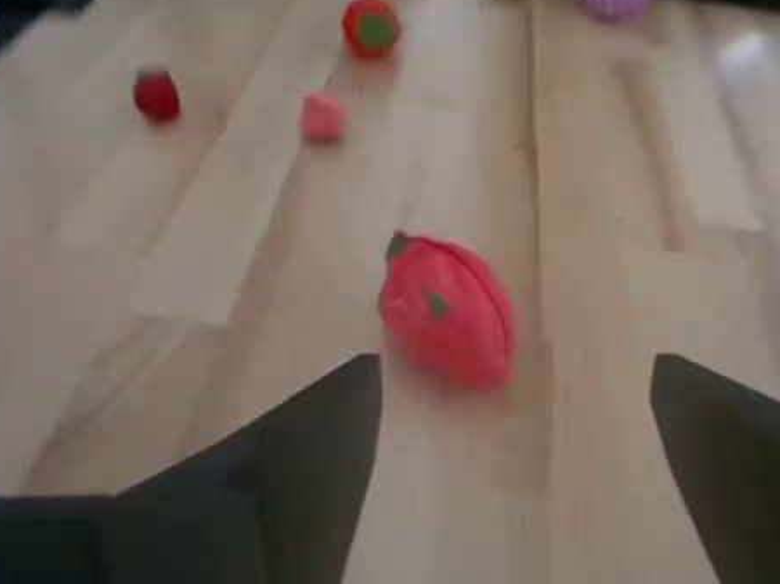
Looking through the camera, the red toy fruit at pixel column 448, row 312 is about 8.2 inches away.
The sideways correction needed to align the end effector with the red toy fruit at pixel column 448, row 312 is 0.8 inches left.
